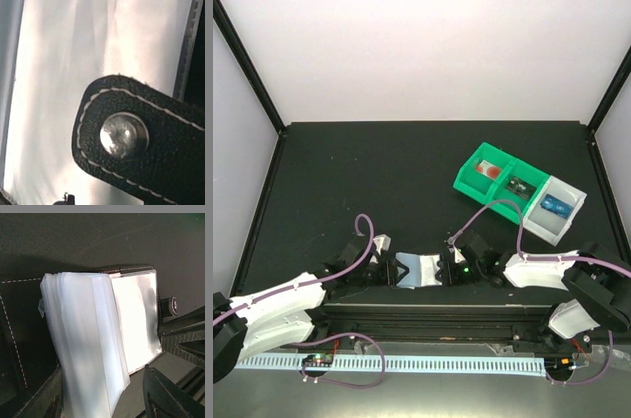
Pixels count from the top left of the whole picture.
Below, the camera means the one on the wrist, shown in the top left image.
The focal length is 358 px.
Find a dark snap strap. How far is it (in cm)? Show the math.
Pixel: (177, 153)
Edges: (149, 202), (192, 105)
Size in pixels = √((192 - 149)² + (202 - 105)²) = 106 px
True size ≈ 2.0 cm
Distance from the camera = focal length · true size / size in pixels = 358 · 2.0 / 106 = 6.8 cm
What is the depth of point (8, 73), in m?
0.12
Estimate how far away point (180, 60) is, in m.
0.09
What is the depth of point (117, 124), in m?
0.07
